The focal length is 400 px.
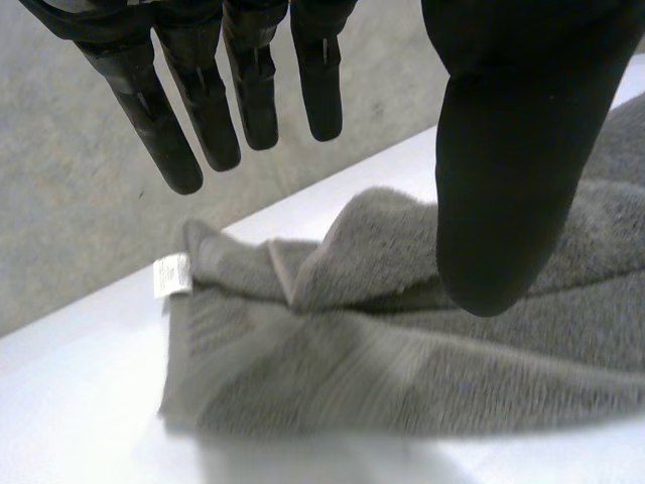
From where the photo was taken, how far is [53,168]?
52.4cm

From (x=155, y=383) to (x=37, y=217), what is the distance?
33.3 cm

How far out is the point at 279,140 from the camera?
645 millimetres

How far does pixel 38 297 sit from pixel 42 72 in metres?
0.301

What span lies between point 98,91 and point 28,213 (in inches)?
7.39

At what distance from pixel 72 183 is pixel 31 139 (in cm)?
6.8

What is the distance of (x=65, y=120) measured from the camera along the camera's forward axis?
0.518 m

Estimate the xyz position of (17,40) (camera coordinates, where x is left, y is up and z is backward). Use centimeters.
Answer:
(37.4, 25.0, -48.1)

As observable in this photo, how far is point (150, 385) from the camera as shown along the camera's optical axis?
1.165ft

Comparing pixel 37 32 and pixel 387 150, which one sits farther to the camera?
pixel 387 150

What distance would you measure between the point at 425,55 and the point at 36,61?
1.996 feet

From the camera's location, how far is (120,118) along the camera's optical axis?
0.544m

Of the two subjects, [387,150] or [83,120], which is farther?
[387,150]

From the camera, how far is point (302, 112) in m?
0.650

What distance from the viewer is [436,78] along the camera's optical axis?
74.6 cm

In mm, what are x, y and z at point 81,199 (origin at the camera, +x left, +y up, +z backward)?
(336, 64, -545)

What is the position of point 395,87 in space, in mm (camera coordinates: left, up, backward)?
(-130, 286, -714)

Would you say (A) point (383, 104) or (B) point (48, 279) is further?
(A) point (383, 104)

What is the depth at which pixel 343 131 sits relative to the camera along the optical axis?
68.8 cm

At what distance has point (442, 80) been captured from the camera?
754mm

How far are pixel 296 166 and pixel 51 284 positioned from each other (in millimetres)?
403
